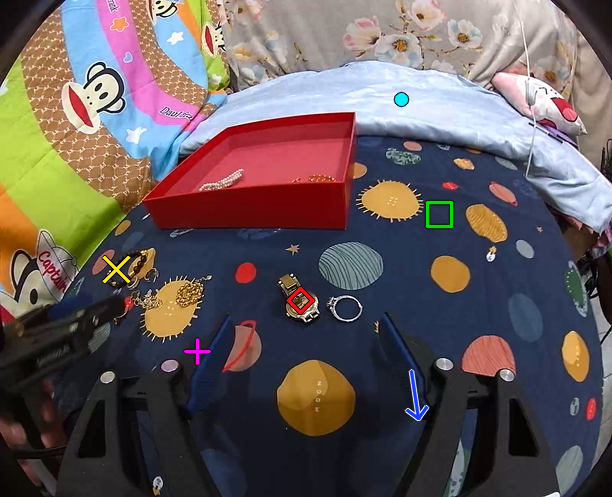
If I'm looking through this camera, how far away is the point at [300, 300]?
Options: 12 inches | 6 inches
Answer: 6 inches
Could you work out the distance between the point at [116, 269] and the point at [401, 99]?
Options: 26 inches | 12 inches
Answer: 26 inches
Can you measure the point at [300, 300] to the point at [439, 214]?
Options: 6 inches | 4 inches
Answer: 6 inches
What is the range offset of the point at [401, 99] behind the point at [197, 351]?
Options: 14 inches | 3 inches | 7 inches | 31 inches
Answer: 14 inches
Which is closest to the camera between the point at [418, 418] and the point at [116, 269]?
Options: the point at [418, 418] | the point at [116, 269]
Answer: the point at [418, 418]
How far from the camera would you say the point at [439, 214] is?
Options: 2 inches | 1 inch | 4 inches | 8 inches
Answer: 8 inches
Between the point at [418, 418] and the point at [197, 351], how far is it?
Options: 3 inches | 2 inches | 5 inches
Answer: 5 inches
